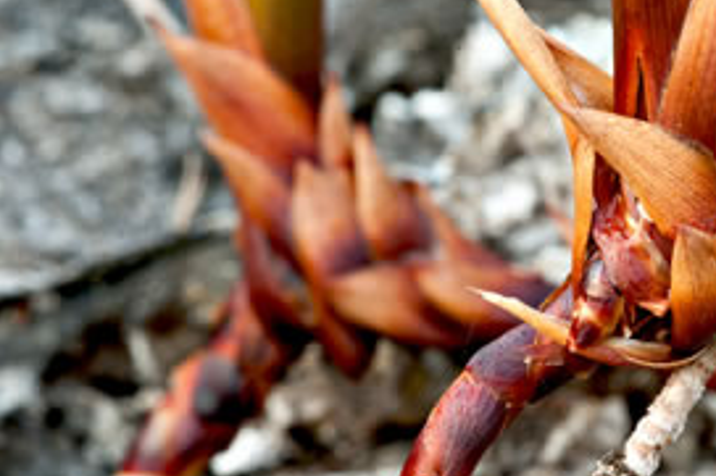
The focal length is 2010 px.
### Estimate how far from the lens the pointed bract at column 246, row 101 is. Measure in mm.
Looks like 253 millimetres.

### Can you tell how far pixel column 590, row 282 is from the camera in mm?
203 millimetres from the camera.

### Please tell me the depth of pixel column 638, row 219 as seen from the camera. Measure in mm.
Its depth is about 202 millimetres.

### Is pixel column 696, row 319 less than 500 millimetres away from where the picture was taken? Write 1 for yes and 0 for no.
1

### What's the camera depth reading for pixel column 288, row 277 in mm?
Close to 257 millimetres.

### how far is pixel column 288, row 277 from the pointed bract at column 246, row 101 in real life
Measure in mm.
~23 millimetres

